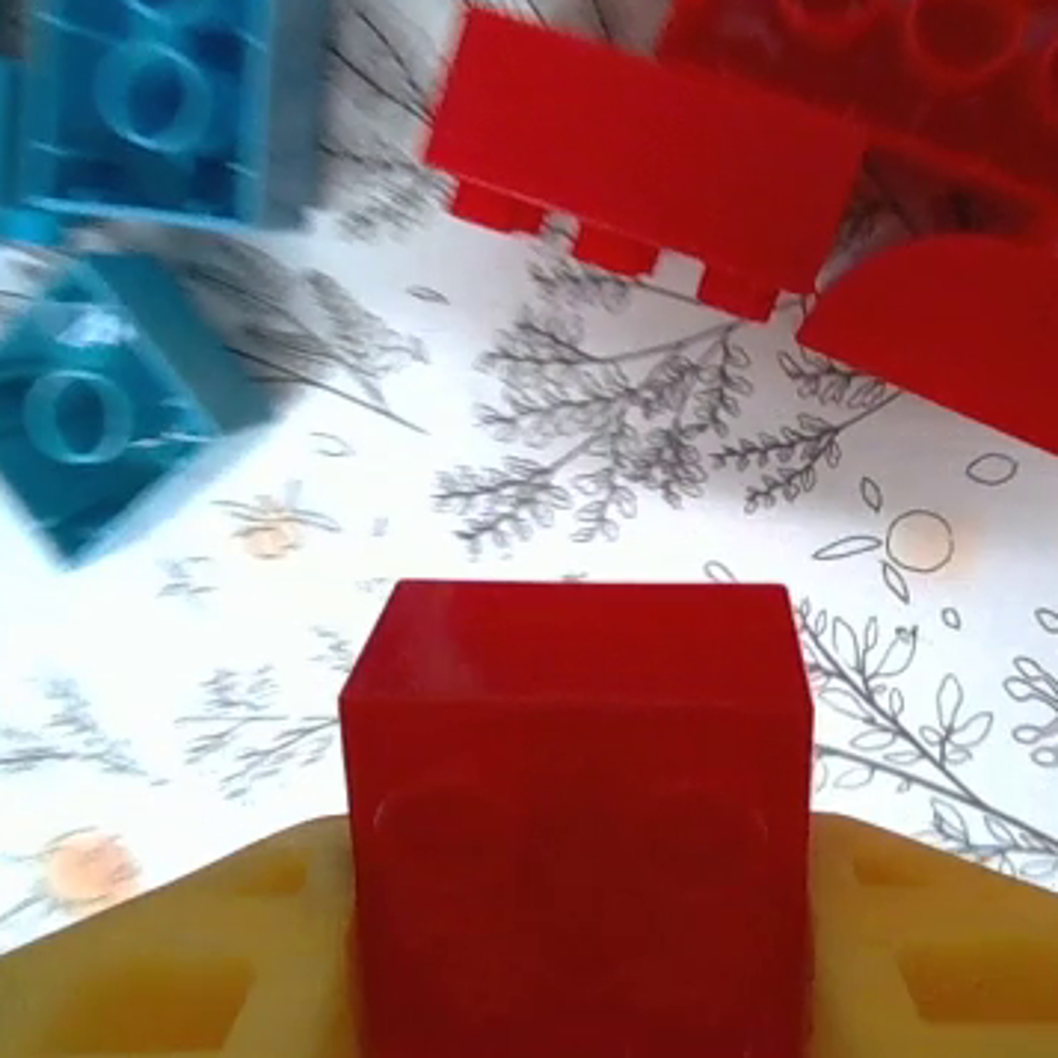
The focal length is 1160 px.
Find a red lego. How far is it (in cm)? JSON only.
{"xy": [576, 760], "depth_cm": 7.6}
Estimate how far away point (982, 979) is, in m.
0.07
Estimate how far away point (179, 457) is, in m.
0.15
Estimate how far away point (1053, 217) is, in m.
0.13
